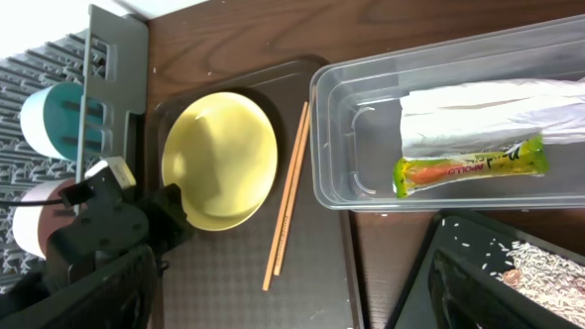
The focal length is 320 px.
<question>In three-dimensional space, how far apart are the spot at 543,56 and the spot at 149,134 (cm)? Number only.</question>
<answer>51</answer>
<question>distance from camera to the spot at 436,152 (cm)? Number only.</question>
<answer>33</answer>
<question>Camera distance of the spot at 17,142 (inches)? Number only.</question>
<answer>24</answer>
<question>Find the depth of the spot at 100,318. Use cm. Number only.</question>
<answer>7</answer>
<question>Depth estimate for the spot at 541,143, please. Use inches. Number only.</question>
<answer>12</answer>
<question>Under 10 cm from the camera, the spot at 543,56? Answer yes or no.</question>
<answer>No</answer>
